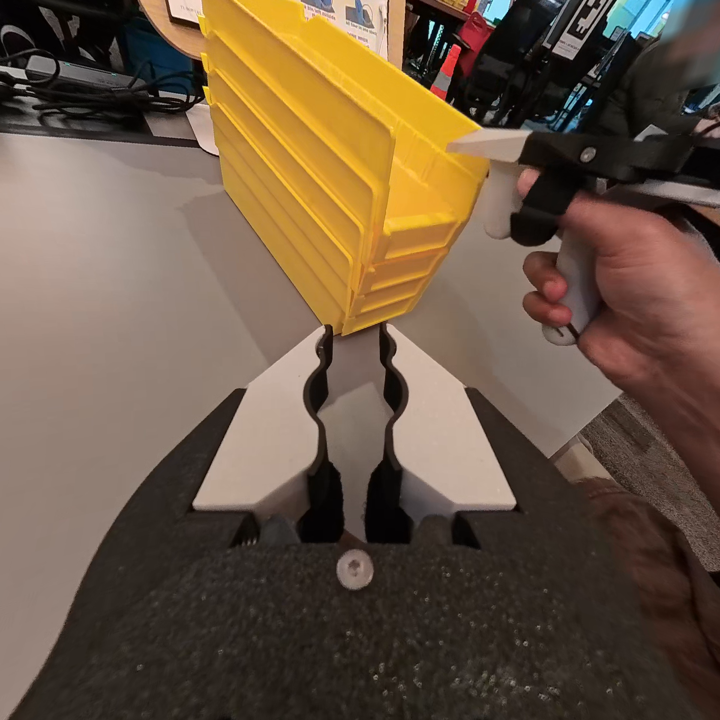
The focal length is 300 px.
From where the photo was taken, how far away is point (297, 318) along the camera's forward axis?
1.005 ft

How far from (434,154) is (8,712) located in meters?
0.399

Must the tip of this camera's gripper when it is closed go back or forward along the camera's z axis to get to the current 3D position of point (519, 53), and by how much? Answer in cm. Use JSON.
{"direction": "forward", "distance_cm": 211.1}

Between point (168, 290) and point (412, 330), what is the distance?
0.250 m

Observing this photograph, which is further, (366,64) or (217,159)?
(217,159)

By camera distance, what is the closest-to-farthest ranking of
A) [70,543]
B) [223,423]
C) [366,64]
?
[223,423]
[70,543]
[366,64]

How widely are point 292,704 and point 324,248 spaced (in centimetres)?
24.1

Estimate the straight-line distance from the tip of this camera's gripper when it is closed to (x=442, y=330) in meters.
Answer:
0.234

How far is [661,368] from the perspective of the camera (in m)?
0.173

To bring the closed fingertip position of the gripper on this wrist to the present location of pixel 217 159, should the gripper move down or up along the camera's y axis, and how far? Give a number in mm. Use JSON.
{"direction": "up", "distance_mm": 273}

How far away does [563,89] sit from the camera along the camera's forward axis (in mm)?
2839

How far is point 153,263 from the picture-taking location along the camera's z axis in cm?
29.2

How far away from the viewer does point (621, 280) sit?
0.171 metres

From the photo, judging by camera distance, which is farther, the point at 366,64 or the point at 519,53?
the point at 519,53

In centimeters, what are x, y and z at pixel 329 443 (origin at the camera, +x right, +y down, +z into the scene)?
(-2.5, 6.7, 24.3)

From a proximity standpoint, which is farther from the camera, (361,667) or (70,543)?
(70,543)

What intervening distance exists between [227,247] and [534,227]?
298mm

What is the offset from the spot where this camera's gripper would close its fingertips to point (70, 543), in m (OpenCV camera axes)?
(-0.159, 0.115, 0.013)

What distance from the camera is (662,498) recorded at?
1160mm

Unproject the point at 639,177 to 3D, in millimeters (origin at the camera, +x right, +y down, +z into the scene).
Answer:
(132, -86, 143)

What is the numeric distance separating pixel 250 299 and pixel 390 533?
0.795 ft

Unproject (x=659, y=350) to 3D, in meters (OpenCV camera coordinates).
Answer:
(0.168, -0.005, 0.169)

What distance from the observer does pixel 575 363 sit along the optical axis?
406 mm

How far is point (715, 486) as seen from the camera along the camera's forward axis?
0.171 metres

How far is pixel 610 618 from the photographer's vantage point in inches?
1.88

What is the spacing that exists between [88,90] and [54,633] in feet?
1.886

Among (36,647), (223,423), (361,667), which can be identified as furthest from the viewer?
(36,647)
